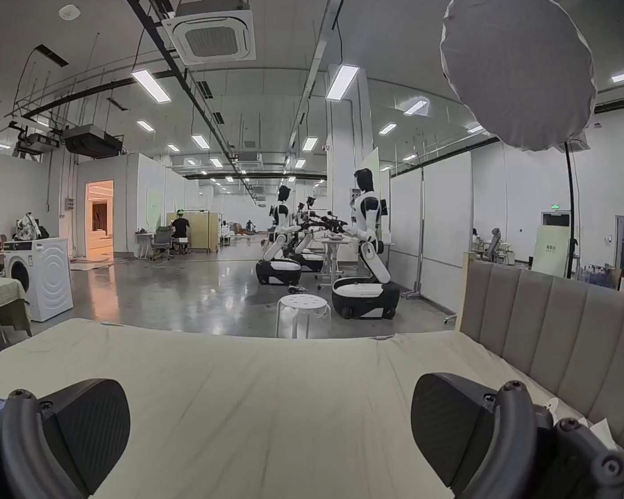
[INFO] relative depth the surface at [351, 234] wrt the surface at [465, 330]: 1.42 metres
[INFO] relative depth the surface at [92, 295] wrt the surface at [177, 386]: 2.02 metres
[INFO] relative depth the surface at [430, 189] wrt the surface at [245, 413]: 2.63 metres
